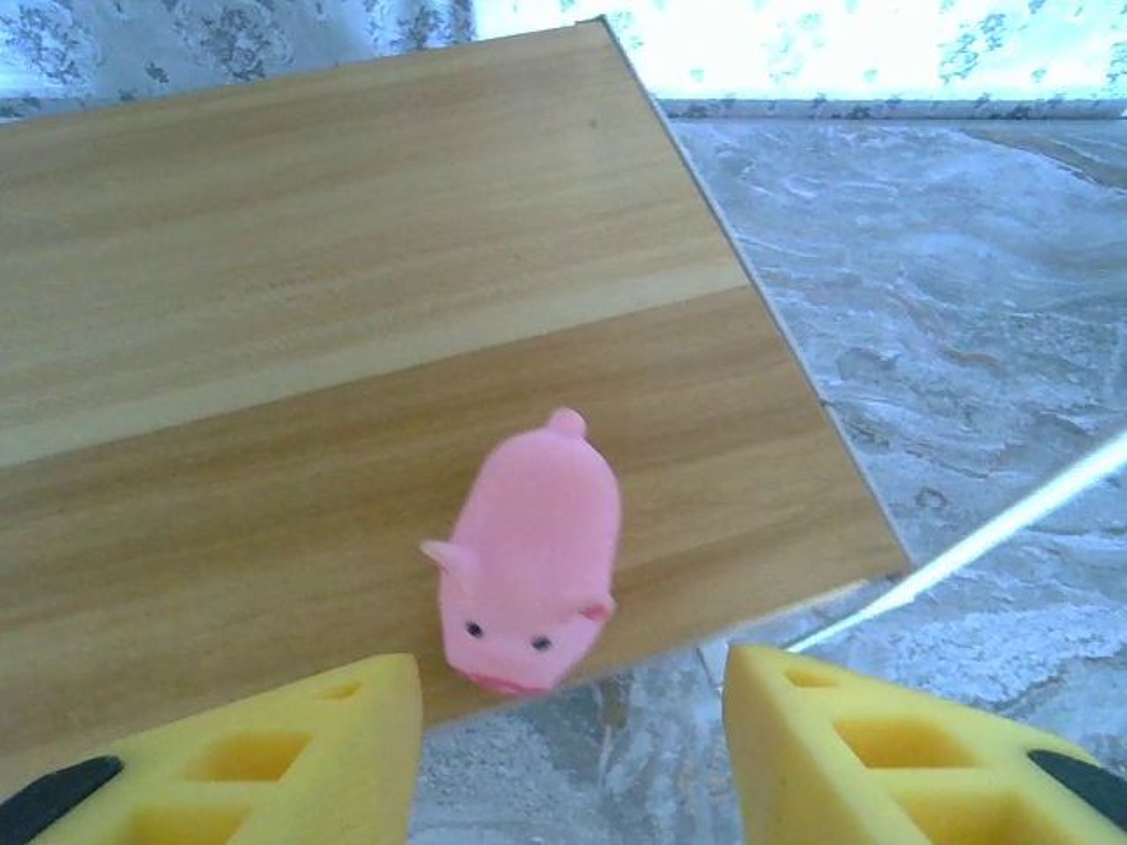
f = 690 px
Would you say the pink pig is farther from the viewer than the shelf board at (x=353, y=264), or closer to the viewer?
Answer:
Closer.
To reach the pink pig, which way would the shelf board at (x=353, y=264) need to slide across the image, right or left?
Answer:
Right.
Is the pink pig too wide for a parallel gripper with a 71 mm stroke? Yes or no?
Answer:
No.
